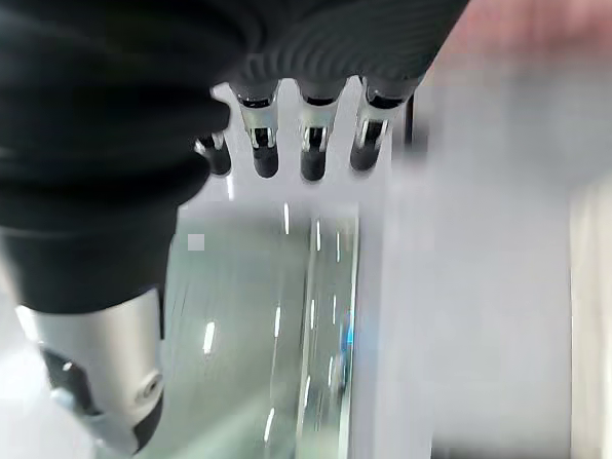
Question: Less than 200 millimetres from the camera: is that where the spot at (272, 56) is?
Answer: yes

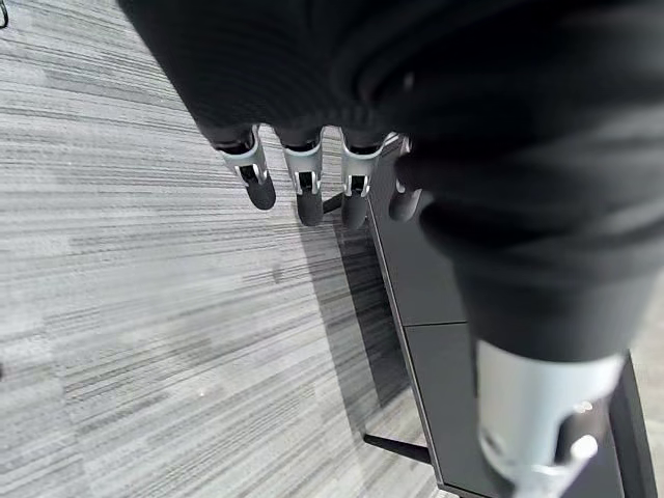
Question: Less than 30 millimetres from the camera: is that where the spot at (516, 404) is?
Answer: no

